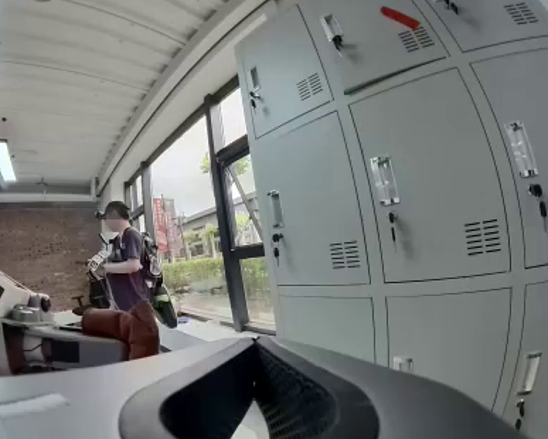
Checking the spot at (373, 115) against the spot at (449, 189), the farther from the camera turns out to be the spot at (373, 115).
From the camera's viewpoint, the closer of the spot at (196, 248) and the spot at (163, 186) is the spot at (196, 248).
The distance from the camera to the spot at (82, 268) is 3.14 m.
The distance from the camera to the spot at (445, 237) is 0.37 m.
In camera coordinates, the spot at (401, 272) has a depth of 0.42 m.
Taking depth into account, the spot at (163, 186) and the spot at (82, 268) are 2.60 m apart.
